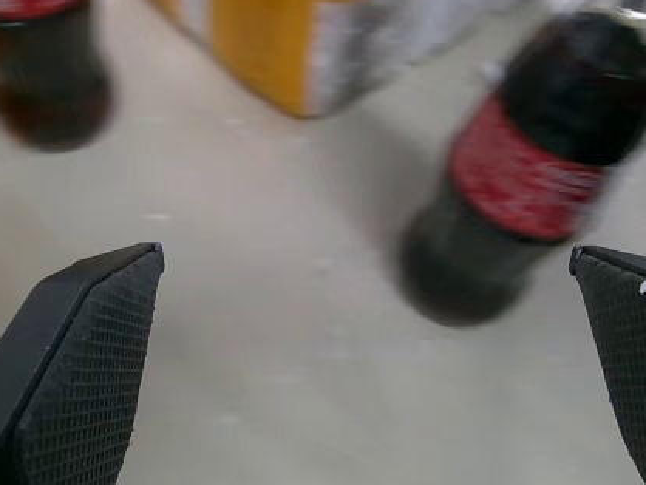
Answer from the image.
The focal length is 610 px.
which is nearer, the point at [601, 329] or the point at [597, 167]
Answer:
The point at [601, 329].
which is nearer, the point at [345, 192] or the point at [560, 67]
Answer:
The point at [560, 67].
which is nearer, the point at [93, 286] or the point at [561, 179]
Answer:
The point at [93, 286].
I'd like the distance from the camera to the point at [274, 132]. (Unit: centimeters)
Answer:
28.2 centimeters.
